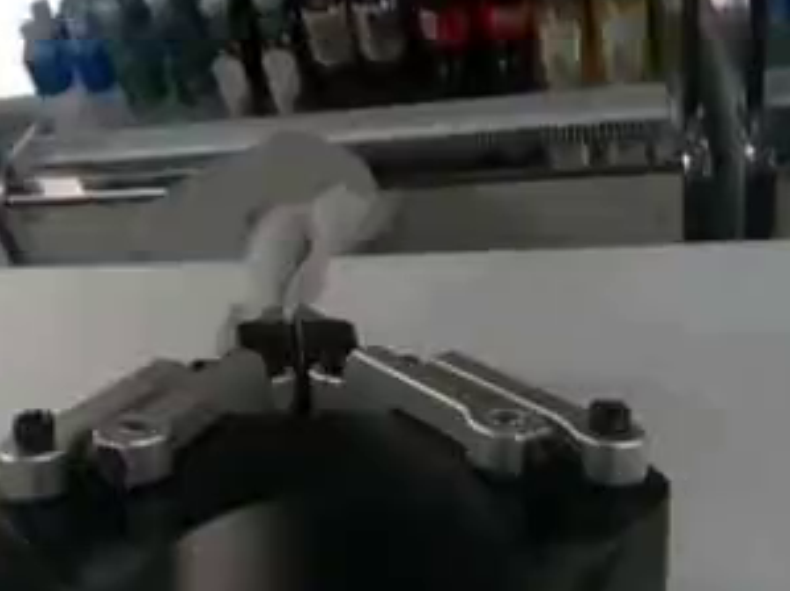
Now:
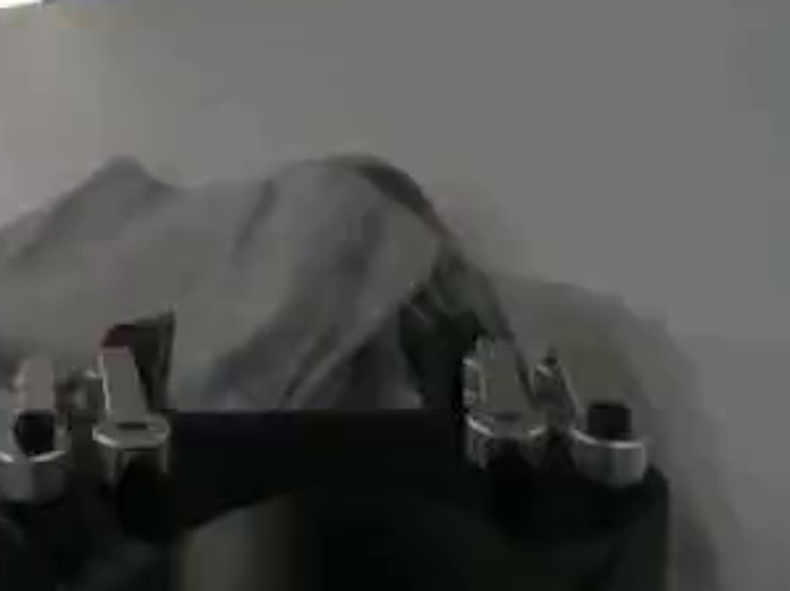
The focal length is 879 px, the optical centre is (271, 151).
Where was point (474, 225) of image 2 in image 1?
out of view
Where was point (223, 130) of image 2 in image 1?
out of view
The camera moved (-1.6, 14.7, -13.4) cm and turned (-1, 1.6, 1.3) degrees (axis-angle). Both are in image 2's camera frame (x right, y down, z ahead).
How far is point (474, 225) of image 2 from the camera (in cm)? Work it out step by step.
Match in image 1: out of view, so can't triangulate
Estimated depth ≈ 28.6 cm
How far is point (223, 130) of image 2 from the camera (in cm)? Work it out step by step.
Match in image 1: out of view, so can't triangulate
Estimated depth ≈ 37.1 cm
